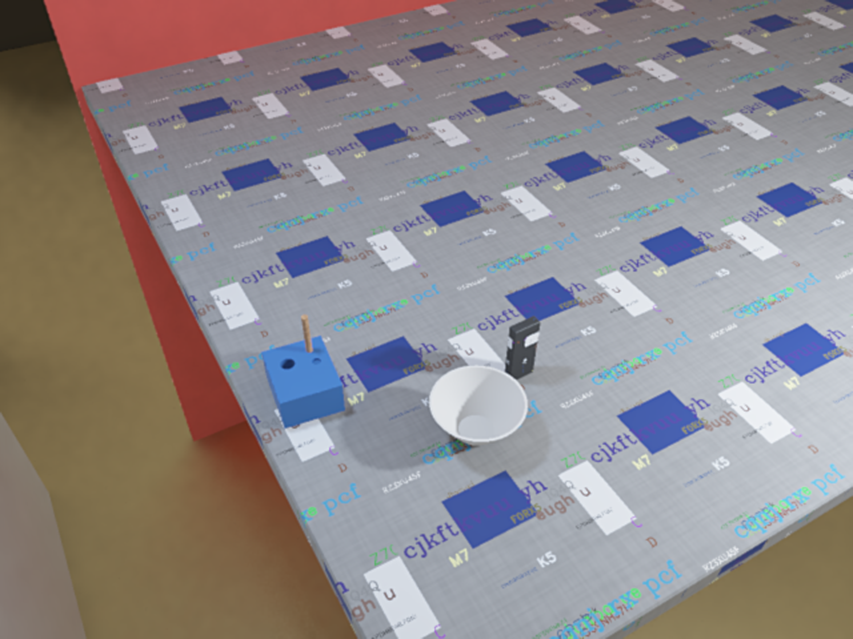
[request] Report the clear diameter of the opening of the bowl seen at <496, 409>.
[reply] around 8 cm
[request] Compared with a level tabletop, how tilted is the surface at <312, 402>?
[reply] around 90 deg
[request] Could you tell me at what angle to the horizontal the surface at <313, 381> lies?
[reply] around 0 deg
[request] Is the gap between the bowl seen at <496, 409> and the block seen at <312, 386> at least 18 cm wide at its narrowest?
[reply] no
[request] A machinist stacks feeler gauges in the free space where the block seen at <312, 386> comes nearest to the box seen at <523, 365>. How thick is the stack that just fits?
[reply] around 16 cm
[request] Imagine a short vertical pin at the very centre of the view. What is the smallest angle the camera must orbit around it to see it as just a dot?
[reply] around 46 deg
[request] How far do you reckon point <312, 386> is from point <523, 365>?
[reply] around 21 cm
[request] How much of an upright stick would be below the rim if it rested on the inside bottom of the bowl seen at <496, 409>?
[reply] around 4 cm
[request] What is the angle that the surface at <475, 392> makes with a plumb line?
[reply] around 33 deg
